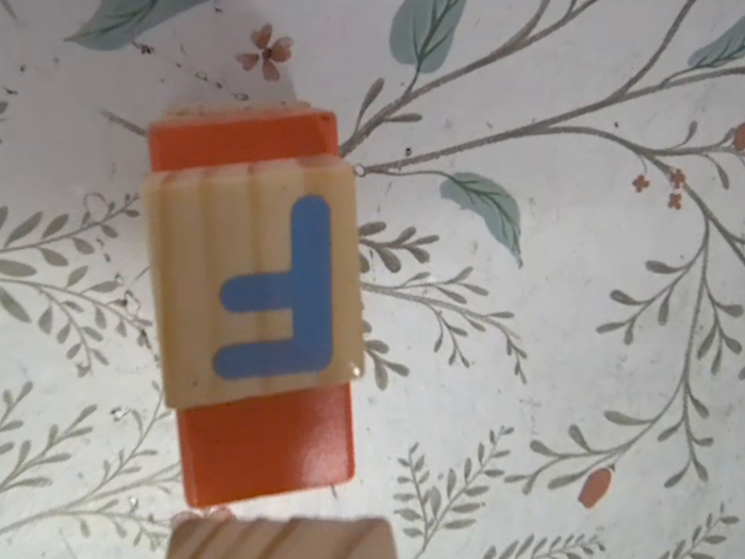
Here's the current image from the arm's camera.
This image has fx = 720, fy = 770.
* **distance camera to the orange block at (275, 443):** 120 mm.
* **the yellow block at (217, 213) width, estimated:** 28 mm.
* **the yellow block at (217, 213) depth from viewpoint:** 97 mm.
